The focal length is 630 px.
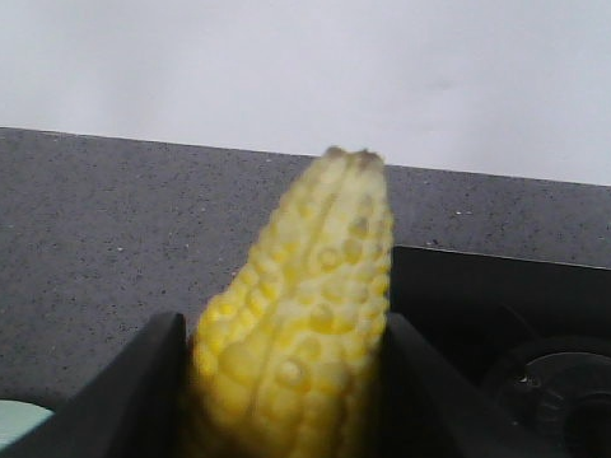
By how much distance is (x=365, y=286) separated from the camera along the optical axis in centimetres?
10.5

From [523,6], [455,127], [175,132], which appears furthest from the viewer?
[175,132]

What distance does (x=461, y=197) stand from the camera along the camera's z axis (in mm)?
614

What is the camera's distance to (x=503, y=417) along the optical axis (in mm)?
86

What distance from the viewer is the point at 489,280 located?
548 mm

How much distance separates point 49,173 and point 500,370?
1.496 ft

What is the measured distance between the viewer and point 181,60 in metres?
0.572

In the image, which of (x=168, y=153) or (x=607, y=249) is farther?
(x=168, y=153)

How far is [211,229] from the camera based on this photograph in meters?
0.585

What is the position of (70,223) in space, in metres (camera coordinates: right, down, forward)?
(-0.220, -0.005, 0.587)

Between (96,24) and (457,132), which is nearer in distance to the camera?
(96,24)

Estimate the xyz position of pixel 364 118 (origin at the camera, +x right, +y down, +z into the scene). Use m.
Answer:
(0.056, -0.105, 0.599)

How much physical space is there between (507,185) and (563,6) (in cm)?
18.6

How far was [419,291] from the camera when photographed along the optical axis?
1.770ft

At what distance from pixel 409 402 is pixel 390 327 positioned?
0.062ft

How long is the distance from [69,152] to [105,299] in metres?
0.194

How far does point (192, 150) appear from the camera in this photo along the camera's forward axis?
0.650m

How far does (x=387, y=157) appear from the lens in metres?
0.636

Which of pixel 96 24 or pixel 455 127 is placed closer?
pixel 96 24

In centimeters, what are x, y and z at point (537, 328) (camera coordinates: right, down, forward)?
(18.4, 7.9, 51.7)

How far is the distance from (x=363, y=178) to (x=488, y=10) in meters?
0.441

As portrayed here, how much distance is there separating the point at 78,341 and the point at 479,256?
346mm

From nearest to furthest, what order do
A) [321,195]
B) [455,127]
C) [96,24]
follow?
[321,195] < [96,24] < [455,127]
